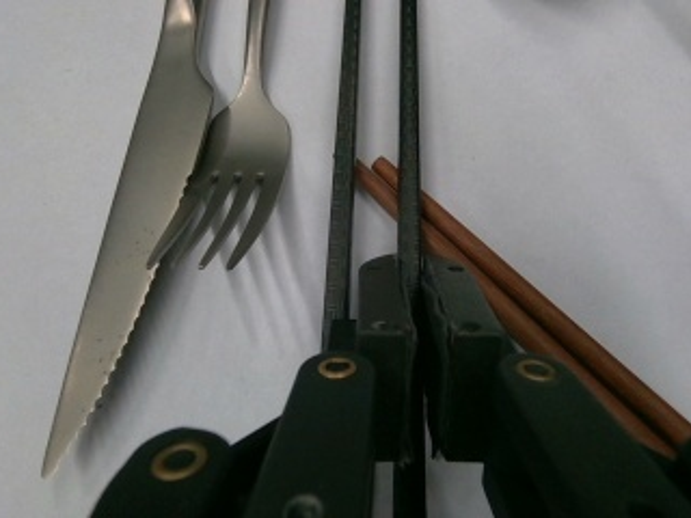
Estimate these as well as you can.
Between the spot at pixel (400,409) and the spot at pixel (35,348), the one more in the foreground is the spot at pixel (400,409).
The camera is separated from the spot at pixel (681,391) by 10.0 cm.
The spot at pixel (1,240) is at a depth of 11.9 cm.
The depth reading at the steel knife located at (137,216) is 11.3 cm.
